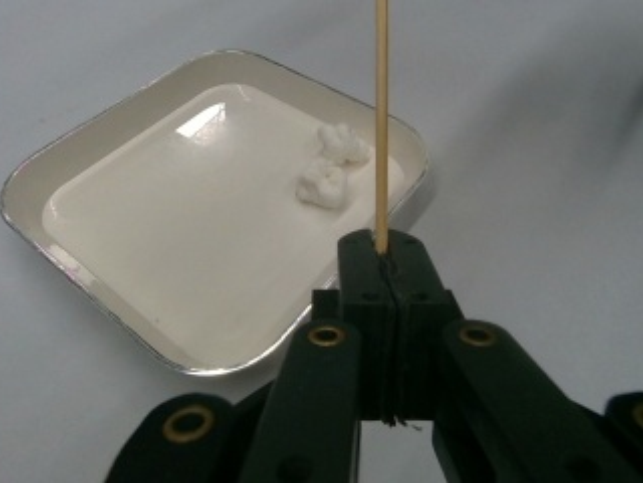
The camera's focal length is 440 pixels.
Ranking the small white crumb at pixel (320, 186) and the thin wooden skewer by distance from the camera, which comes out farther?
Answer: The small white crumb.
